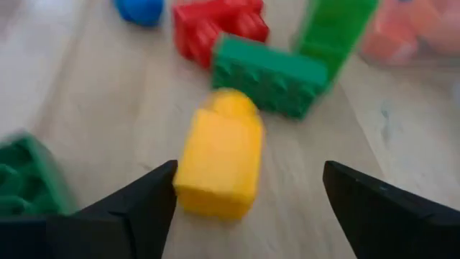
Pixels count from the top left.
<question>What depth does the camera see the yellow brick at 218,155 at? I need it in m. Roughly is fine. Use a full sentence.</question>
<answer>From where the picture was taken, the yellow brick at 218,155 is about 0.09 m away.</answer>
<question>left or right to line up w/ the yellow brick at 218,155? Use a full sentence.</question>
<answer>With respect to the fingers, the yellow brick at 218,155 is located on the left.</answer>
